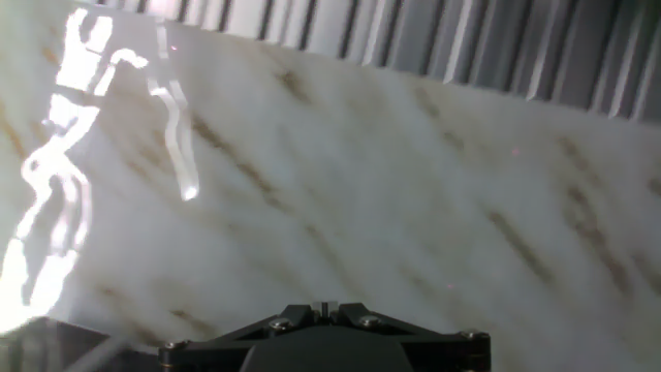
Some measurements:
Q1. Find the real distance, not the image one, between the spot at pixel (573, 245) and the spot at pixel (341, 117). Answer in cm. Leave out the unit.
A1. 25.6

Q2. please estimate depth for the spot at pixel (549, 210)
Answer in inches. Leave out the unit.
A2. 17.8

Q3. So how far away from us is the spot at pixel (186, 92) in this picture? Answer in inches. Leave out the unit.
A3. 18.0

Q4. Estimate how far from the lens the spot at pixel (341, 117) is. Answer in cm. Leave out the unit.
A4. 45.3

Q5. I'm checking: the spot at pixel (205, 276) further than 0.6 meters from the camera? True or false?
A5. False.

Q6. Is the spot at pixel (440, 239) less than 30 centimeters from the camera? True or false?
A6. False.

